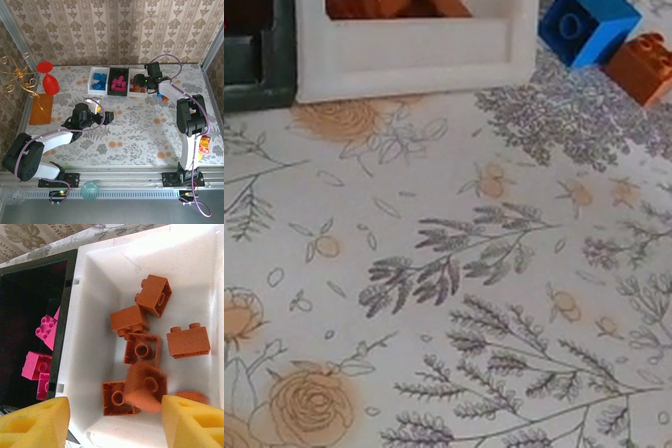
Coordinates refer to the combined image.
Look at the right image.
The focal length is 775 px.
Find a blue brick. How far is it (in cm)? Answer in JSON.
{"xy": [591, 18], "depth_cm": 40.4}
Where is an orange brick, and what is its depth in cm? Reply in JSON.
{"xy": [649, 72], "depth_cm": 41.4}
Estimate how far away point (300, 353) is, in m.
0.251
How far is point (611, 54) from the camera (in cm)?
43.3
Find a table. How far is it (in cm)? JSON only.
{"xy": [433, 377], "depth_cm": 26.5}
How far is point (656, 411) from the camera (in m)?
0.293
